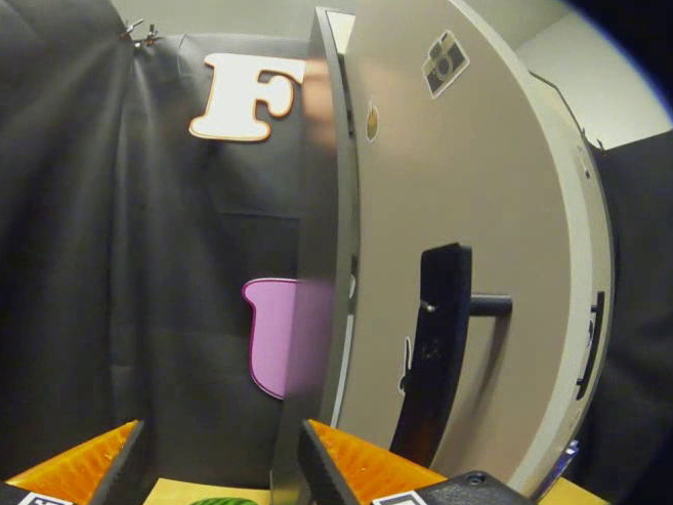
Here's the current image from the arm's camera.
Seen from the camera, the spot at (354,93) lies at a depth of 0.36 m.
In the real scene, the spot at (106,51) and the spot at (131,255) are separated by 0.54 m, point to point.
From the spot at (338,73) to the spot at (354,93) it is 0.04 m.
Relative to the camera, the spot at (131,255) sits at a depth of 0.53 m.
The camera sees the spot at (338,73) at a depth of 0.36 m.
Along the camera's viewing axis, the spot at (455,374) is 0.11 m out.
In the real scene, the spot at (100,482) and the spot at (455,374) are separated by 0.13 m, point to point.
